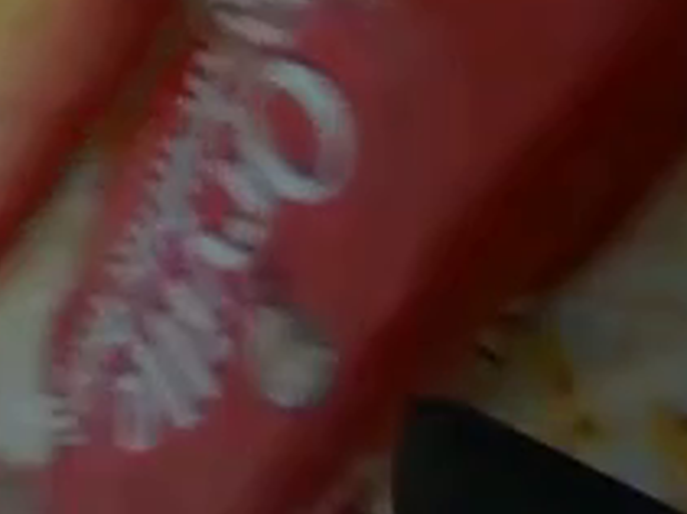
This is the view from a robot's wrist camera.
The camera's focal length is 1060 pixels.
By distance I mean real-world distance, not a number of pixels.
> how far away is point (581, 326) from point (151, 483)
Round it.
6 cm
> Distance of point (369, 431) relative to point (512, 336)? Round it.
3 cm
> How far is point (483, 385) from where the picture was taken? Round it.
14 cm
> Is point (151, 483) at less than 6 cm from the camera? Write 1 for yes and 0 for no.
0
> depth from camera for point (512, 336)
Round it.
14 cm
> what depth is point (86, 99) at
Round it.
14 cm
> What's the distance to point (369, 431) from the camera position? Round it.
12 cm
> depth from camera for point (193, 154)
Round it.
13 cm
